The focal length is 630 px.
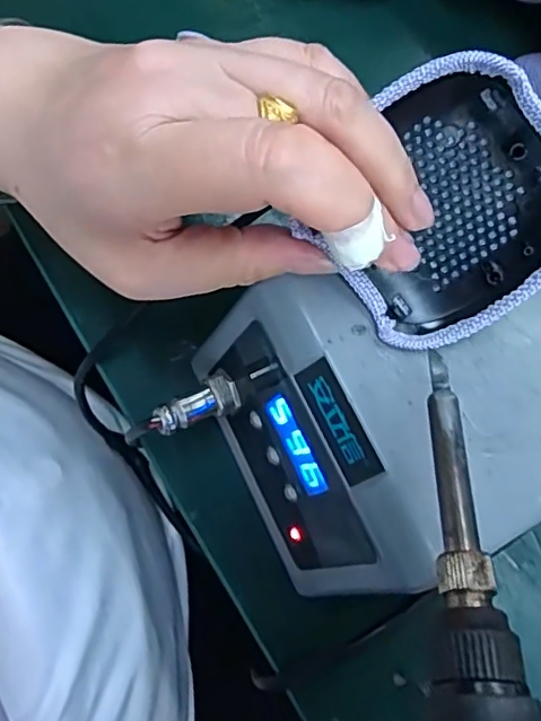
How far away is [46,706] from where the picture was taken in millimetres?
313

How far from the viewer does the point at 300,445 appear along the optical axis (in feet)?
0.787

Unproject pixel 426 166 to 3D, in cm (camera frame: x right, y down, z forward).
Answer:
(5.0, -6.3, 19.3)

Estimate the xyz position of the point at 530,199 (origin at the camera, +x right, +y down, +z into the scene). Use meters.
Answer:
(0.083, -0.052, 0.191)

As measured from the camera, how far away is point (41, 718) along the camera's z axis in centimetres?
31.0

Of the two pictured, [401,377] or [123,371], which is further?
[123,371]

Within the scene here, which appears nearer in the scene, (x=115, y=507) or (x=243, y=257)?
(x=243, y=257)

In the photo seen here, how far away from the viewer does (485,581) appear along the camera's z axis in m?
0.149

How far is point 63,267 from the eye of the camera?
31.1 centimetres

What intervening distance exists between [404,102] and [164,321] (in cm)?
16.8

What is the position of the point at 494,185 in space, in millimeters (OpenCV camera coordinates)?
(72, -56, 192)

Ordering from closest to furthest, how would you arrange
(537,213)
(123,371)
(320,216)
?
1. (320,216)
2. (537,213)
3. (123,371)

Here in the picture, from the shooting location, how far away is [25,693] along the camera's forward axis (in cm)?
30.8

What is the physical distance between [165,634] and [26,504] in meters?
0.114

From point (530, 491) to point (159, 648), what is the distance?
0.255 m

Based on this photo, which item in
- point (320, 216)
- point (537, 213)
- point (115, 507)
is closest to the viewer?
point (320, 216)

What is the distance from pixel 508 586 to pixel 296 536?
96 mm

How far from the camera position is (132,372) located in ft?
1.021

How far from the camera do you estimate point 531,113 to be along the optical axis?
0.173 m

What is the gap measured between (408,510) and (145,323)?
0.160 m

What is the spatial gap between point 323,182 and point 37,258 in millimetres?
211

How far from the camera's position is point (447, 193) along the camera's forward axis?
0.196 metres

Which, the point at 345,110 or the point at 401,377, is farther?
the point at 401,377
